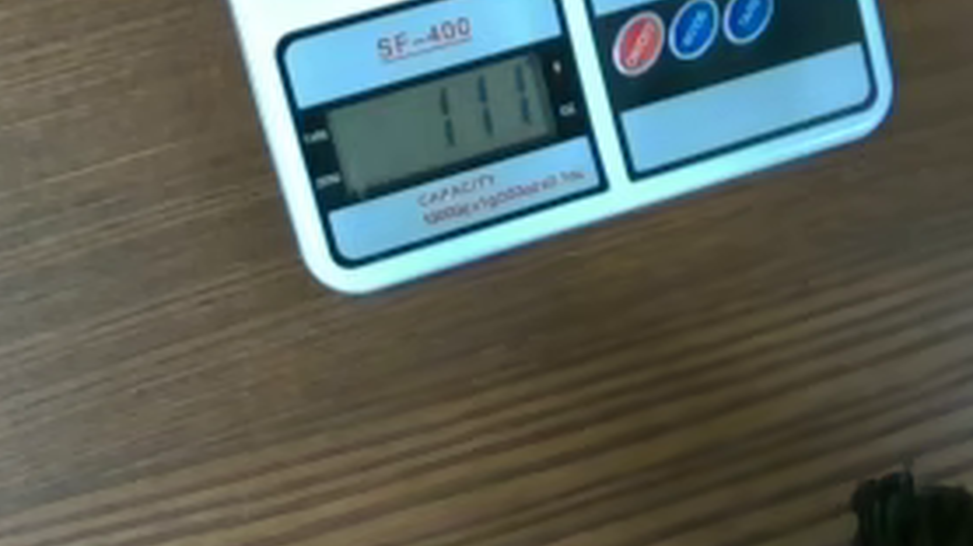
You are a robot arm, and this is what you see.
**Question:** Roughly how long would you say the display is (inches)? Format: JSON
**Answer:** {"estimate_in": 2.0}

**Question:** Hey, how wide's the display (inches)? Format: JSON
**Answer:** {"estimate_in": 0.8}

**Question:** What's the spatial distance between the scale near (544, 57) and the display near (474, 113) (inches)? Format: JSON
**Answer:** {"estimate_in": 0.8}

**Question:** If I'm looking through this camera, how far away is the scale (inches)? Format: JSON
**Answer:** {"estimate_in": 10.5}

